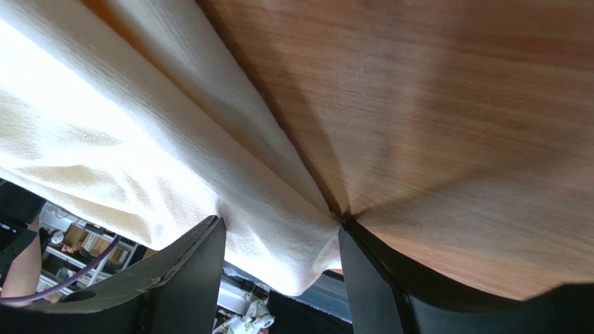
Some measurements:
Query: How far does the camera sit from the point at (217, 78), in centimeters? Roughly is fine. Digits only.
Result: 8
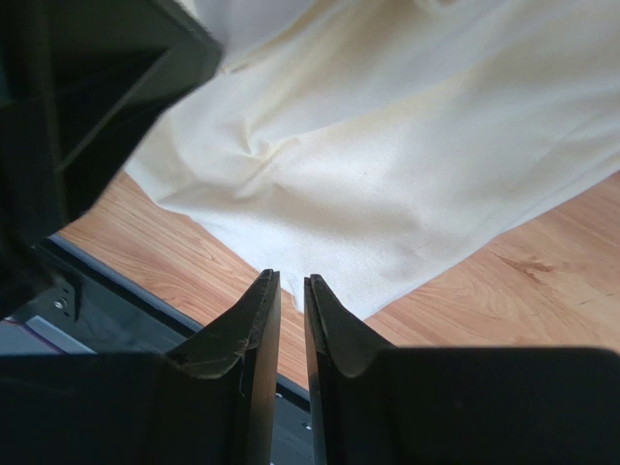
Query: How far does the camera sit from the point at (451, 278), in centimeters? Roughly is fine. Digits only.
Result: 23
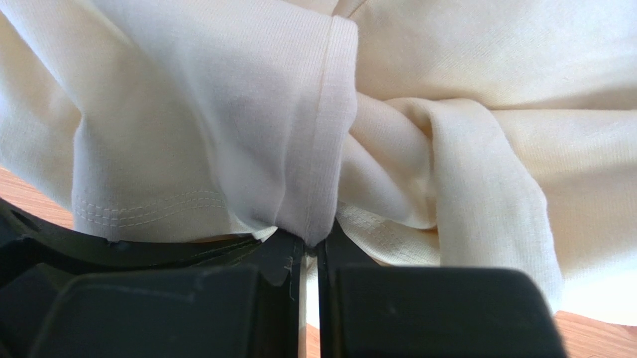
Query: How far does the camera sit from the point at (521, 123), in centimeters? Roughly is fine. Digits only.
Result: 11
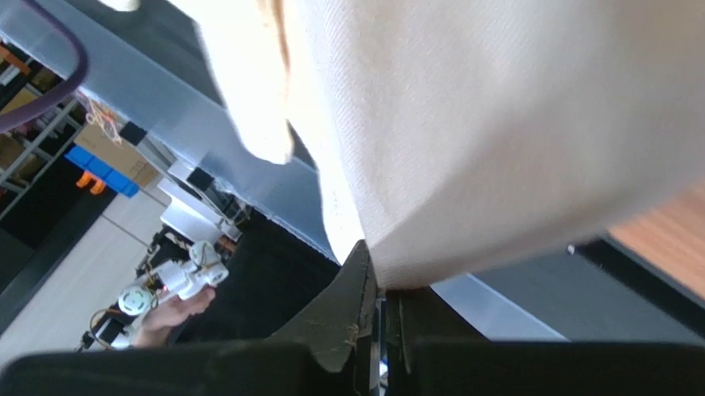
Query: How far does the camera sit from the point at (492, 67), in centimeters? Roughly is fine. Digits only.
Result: 10
